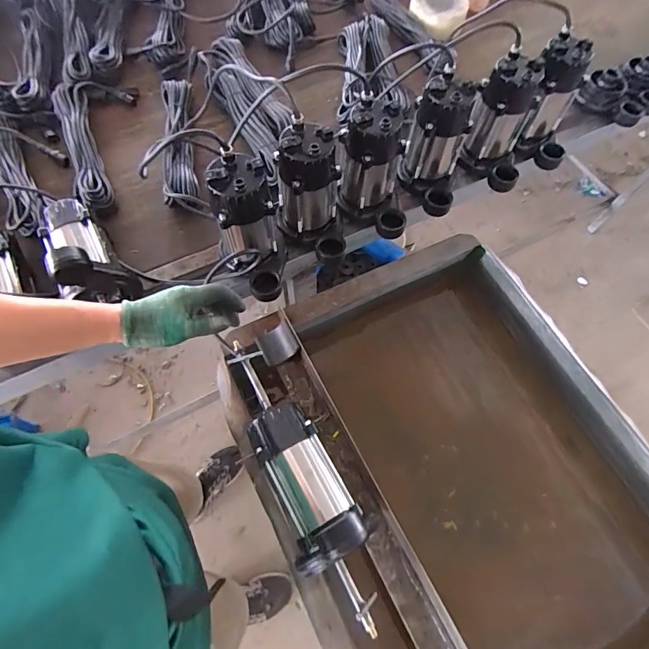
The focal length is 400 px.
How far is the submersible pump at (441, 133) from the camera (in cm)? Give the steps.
Edges: (451, 68), (421, 202)
Actual span ≈ 25.7 cm
Span in the image = √((451 − 421)² + (202 − 68)²) = 137 px
Depth = focal length × actual span ÷ span in the image = 400 × 25.7 ÷ 137 = 75.0 cm
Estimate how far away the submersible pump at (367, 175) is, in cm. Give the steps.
Edges: (385, 97), (386, 237)
Actual span ≈ 25.0 cm
Span in the image = √((386 − 385)² + (237 − 97)²) = 140 px
Depth = focal length × actual span ÷ span in the image = 400 × 25.0 ÷ 140 = 71.4 cm
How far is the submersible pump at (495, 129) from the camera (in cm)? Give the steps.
Edges: (521, 51), (488, 183)
Actual span ≈ 26.7 cm
Span in the image = √((521 − 488)² + (183 − 51)²) = 136 px
Depth = focal length × actual span ÷ span in the image = 400 × 26.7 ÷ 136 = 78.5 cm
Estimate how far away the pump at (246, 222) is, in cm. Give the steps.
Edges: (228, 145), (258, 300)
Actual span ≈ 25.5 cm
Span in the image = √((258 − 228)² + (300 − 145)²) = 158 px
Depth = focal length × actual span ÷ span in the image = 400 × 25.5 ÷ 158 = 64.6 cm
